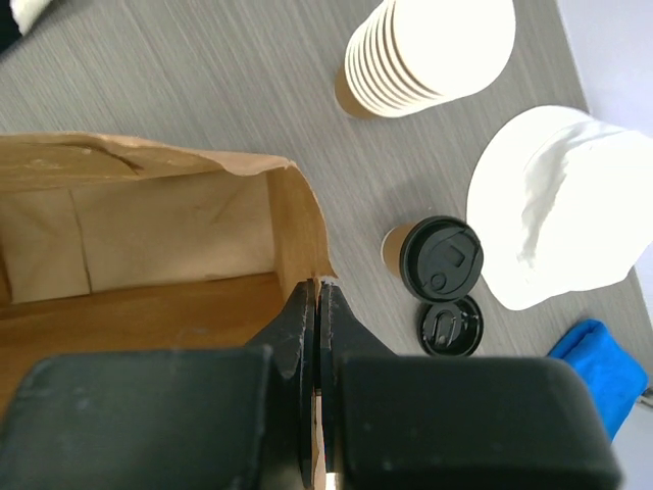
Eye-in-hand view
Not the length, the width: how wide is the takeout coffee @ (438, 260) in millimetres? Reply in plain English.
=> The estimated width of the takeout coffee @ (438, 260) is 82mm.
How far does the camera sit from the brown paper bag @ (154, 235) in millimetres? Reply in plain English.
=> Measured from the camera, the brown paper bag @ (154, 235) is 392mm away.
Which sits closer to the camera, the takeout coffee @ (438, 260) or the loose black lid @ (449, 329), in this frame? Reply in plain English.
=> Out of the takeout coffee @ (438, 260) and the loose black lid @ (449, 329), closest to the camera is the takeout coffee.
